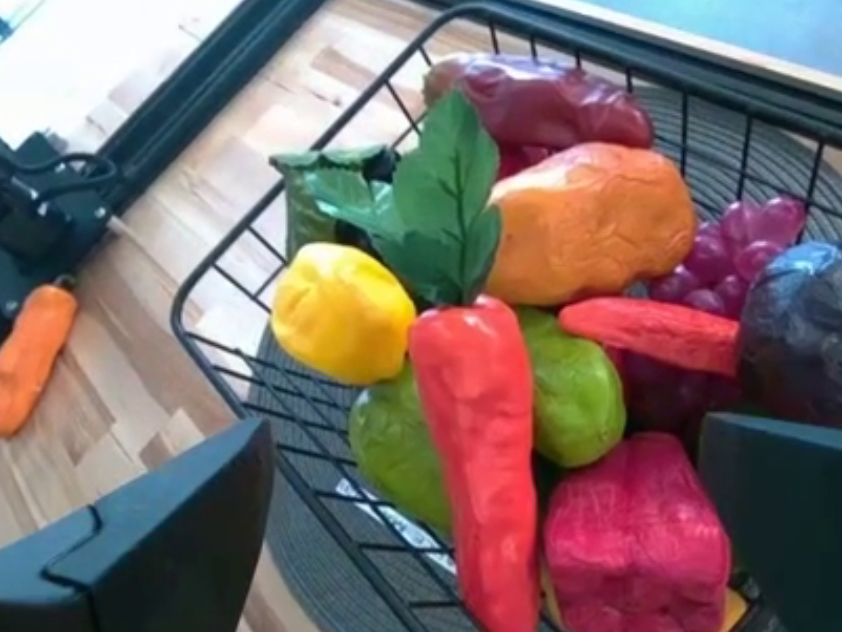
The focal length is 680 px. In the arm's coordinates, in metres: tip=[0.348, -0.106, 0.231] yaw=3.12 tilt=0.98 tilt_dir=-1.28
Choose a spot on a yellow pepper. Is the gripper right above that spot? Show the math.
Yellow pepper: at (341, 309)
Going straight down, the gripper lands at: (641, 591)
Offset right in the picture ≈ -0.087 m
Offset up in the picture ≈ 0.100 m
Picture right, in the arm's axes = (cos(yaw), sin(yaw)) = (cos(3.12), sin(3.12)) = (-1.000, 0.022)
Picture up, in the arm's axes = (-sin(yaw), cos(yaw)) = (-0.022, -1.000)
Move = offset right × picture right + offset up × picture up = -0.087 × (-1.000, 0.022) + 0.100 × (-0.022, -1.000) = (0.085, -0.102) m
Target = tip + move = (0.348, -0.106) + (0.085, -0.102) = (0.433, -0.208) m
Length of the move = √(0.085² + (-0.102)²) = 0.133 m
Lined up (within 0.02 m)? 0.133 ≥ 0.02, so no
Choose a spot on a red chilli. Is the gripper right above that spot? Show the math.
Red chilli: at (475, 452)
Going straight down, the gripper lands at: (641, 591)
Offset right in the picture ≈ -0.039 m
Offset up in the picture ≈ 0.039 m
Picture right, in the arm's axes = (cos(yaw), sin(yaw)) = (cos(3.12), sin(3.12)) = (-1.000, 0.022)
Picture up, in the arm's axes = (-sin(yaw), cos(yaw)) = (-0.022, -1.000)
Move = offset right × picture right + offset up × picture up = -0.039 × (-1.000, 0.022) + 0.039 × (-0.022, -1.000) = (0.038, -0.040) m
Target = tip + move = (0.348, -0.106) + (0.038, -0.040) = (0.386, -0.146) m
Length of the move = √(0.038² + (-0.040)²) = 0.055 m
Lined up (within 0.02 m)? 0.055 ≥ 0.02, so no
